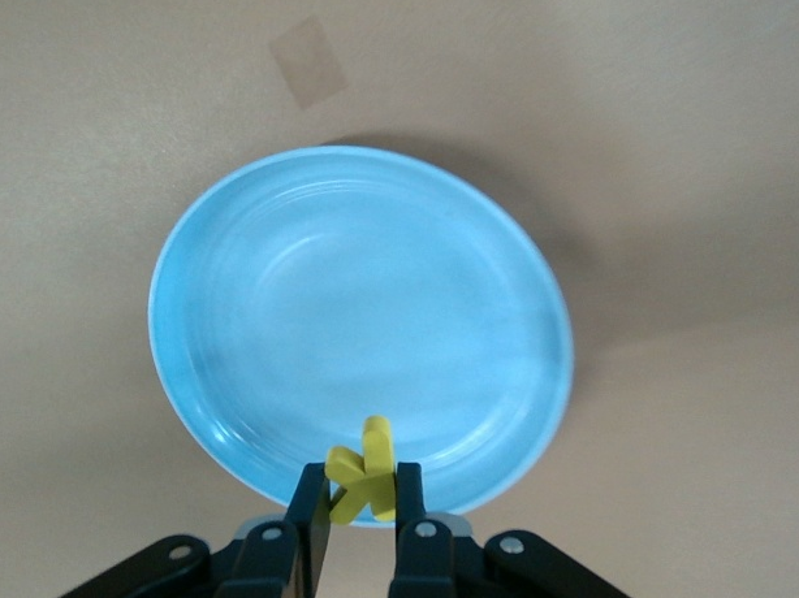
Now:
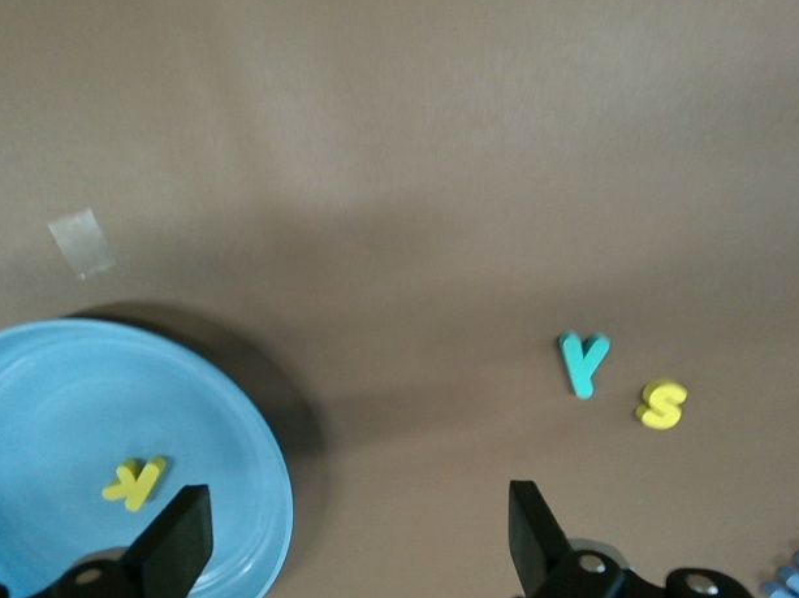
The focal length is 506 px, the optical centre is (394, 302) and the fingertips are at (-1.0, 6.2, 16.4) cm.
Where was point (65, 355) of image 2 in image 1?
[293, 205]
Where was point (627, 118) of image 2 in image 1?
out of view
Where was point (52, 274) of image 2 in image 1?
[273, 108]
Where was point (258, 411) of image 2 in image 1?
[534, 250]
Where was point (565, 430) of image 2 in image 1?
out of view
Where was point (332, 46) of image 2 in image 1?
out of view
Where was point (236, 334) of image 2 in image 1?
[490, 163]
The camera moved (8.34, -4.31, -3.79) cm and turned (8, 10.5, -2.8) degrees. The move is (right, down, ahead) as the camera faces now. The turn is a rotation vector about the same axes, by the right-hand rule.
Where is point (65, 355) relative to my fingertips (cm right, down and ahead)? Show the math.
Match in image 1: (293, 205)
Lens distortion: small
With the camera's turn undone = (293, 205) rotated by (-8, -10.5, 2.8) degrees = (198, 266)
Shift in x = 198 - 65 = 133 px
Pixels from centre = 198 - 394 = -196 px
Depth = (focal length * move right - pixels from centre * move ahead) / shift = (506 * 8.34 - (-196) * (-3.79)) / 133 = (4220.04 - 742.84) / 133 = 3477.2 / 133 = 26.1 cm
Right of the camera ≈ -17.1 cm
Down from the camera ≈ 2.8 cm
From the fingertips = (right, down, depth) - fingertips = (-17.1, 2.8, 26.1) - (-1.0, 6.2, 16.4) = (-16.1, -3.4, 9.7) cm
Would the fingertips close on that exact spot? no
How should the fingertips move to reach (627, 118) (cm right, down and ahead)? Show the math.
Match in image 1: out of view, so can't triangulate
Depth ≈ 23.0 cm
Right of the camera = (x - centre x) * depth / focal length = (627 - 394) * 23.0 / 506 = 10.6 cm
Down from the camera = (y - centre y) * depth / focal length = (118 - 302) * 23.0 / 506 = -8.4 cm
From the fingertips = (right, down, depth) - fingertips = (10.6, -8.4, 23.0) - (-1.0, 6.2, 16.4) = (11.6, -14.6, 6.6) cm
Would the fingertips close on that exact spot? no
